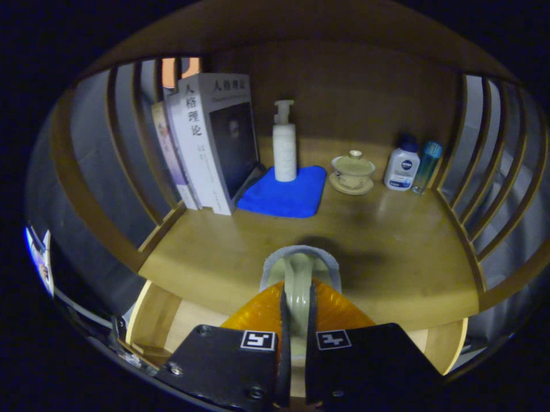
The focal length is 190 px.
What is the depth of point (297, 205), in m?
0.295
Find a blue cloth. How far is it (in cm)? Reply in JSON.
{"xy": [286, 199], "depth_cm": 30.2}
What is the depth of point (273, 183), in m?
0.353
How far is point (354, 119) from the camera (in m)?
0.303
